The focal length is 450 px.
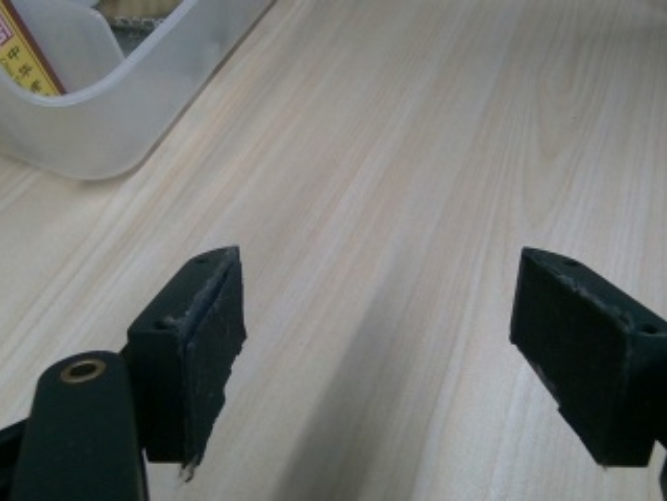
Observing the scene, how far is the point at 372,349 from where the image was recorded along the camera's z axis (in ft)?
0.53

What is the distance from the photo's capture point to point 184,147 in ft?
0.66

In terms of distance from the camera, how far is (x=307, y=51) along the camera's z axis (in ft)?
0.79

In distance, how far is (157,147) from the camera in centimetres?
19.9

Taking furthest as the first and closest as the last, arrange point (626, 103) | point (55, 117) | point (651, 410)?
point (626, 103) > point (55, 117) > point (651, 410)

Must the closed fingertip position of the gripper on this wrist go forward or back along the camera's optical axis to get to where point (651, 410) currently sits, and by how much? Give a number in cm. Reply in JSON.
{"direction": "back", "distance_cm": 4.4}

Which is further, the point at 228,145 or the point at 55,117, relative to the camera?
the point at 228,145

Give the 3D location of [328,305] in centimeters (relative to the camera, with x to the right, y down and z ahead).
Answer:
(-0.2, 2.1, 16.9)

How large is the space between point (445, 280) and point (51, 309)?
0.474 feet

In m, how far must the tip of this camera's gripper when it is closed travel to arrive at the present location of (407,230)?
0.08

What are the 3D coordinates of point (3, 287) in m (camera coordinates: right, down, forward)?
(-0.118, 0.013, 0.162)

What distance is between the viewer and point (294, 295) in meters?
0.17

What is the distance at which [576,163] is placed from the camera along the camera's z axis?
0.705 feet

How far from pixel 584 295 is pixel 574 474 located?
100 mm

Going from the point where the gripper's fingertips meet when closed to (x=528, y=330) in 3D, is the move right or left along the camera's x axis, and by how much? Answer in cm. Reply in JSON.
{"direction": "right", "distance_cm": 3.0}

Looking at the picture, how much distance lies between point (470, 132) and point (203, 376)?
7.37 inches

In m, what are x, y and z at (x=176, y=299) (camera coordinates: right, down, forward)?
(-0.026, 0.008, 0.076)

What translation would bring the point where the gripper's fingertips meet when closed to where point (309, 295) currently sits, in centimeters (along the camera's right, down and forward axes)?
(-2.0, 0.9, 5.7)

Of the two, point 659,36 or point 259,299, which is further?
point 659,36

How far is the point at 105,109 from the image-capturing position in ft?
0.49

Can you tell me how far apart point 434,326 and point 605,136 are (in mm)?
144

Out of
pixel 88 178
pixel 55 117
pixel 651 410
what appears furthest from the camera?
pixel 88 178

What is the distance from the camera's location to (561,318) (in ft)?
0.27

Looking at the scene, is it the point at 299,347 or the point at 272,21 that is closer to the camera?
the point at 299,347

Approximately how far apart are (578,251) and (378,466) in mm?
122

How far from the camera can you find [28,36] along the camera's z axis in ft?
0.52
